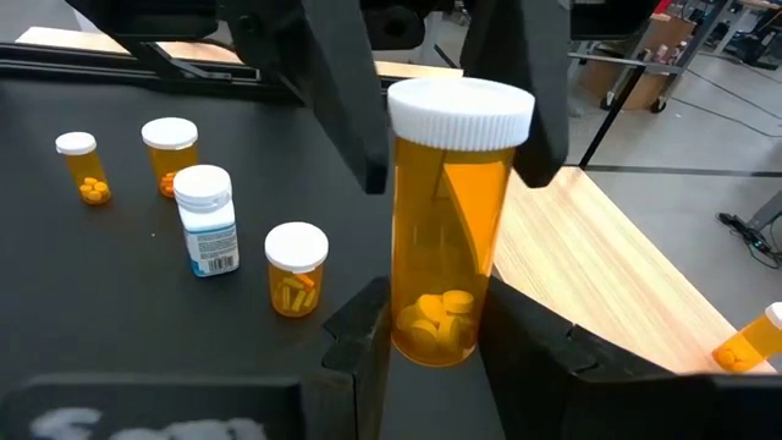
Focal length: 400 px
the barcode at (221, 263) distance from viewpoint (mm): 325
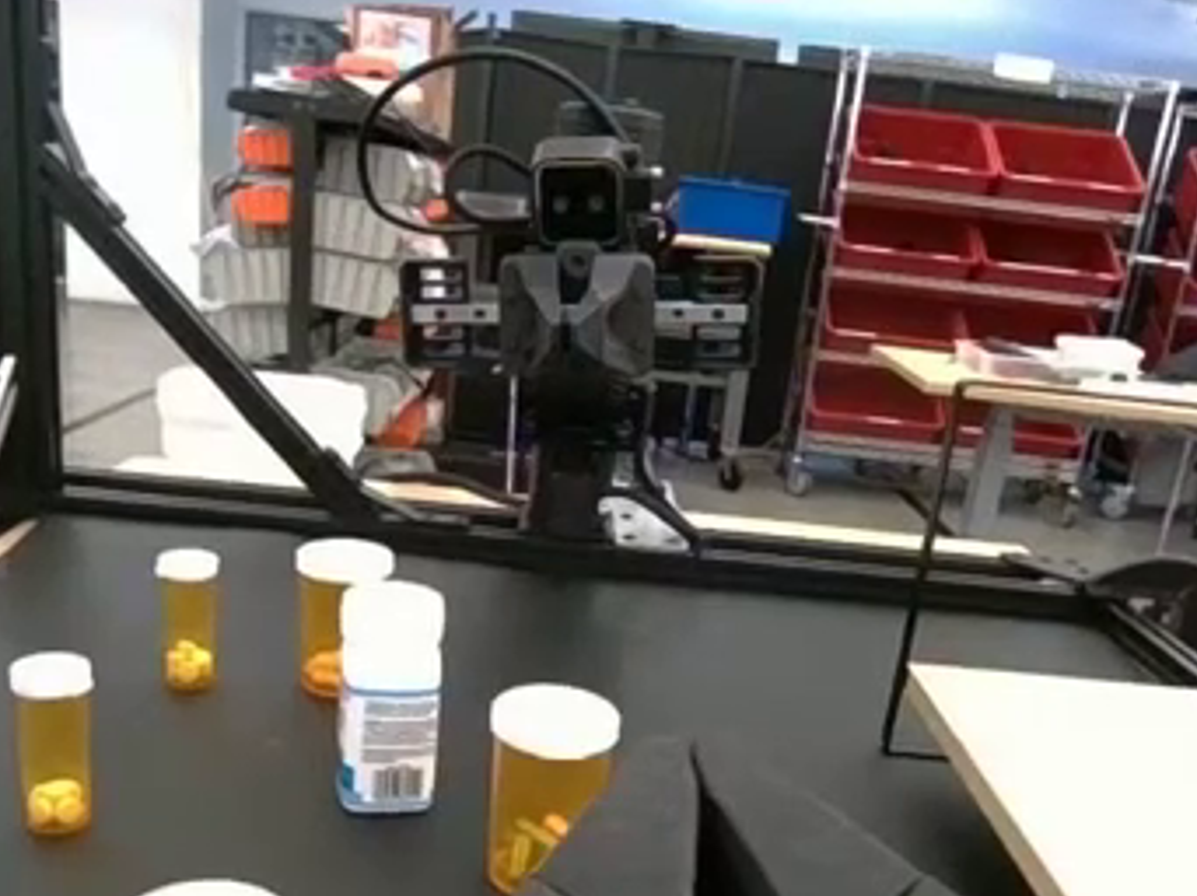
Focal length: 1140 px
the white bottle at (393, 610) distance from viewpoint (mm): 435
